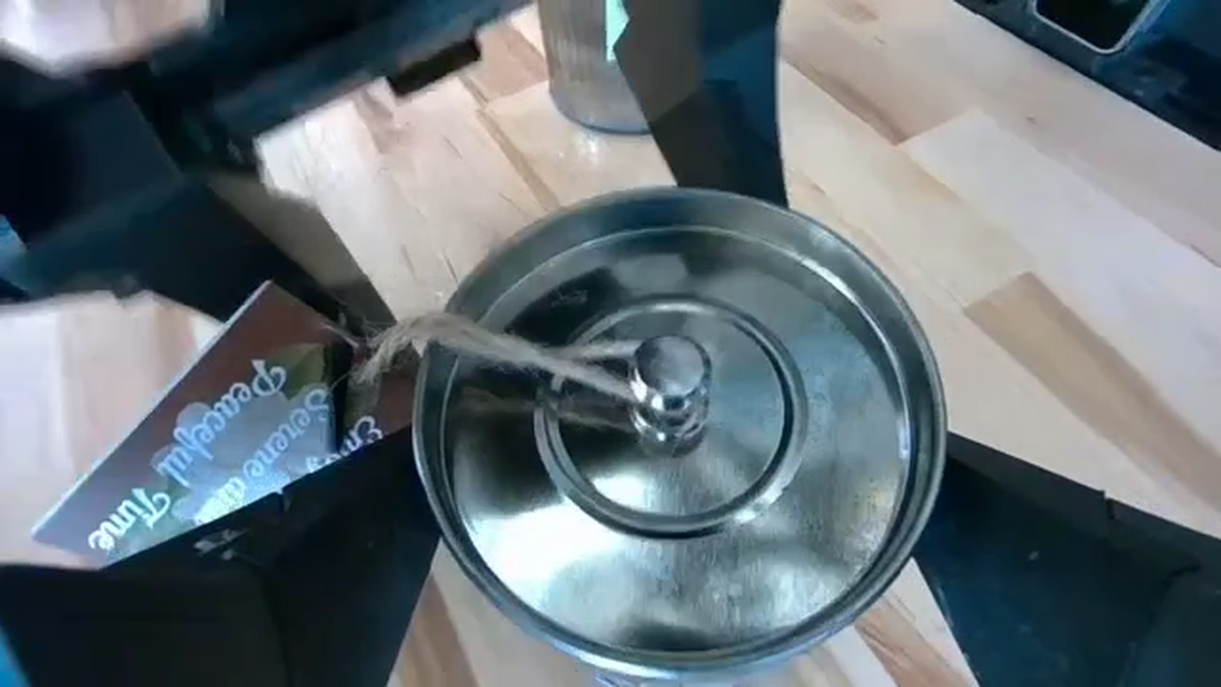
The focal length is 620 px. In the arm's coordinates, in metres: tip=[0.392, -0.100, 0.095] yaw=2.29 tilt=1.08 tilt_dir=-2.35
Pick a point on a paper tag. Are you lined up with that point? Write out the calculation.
Paper tag: at (212, 430)
Where the gripper would land if lowered vertically: (671, 456)
Offset right in the picture ~ -0.079 m
Offset up in the picture ~ 0.001 m
Picture right, in the arm's axes = (cos(yaw), sin(yaw)) = (cos(2.29), sin(2.29)) = (-0.659, 0.752)
Picture up, in the arm's axes = (-sin(yaw), cos(yaw)) = (-0.752, -0.659)
Move = offset right * picture right + offset up * picture up = -0.079 * (-0.659, 0.752) + 0.001 * (-0.752, -0.659) = (0.051, -0.060) m
Target = tip + move = (0.392, -0.100) + (0.051, -0.060) = (0.443, -0.160) m
Distance to move = sqrt(0.051**2 + (-0.060)**2) = 0.079 m
Lined up (within 0.02 m)? 0.079 >= 0.02, so no
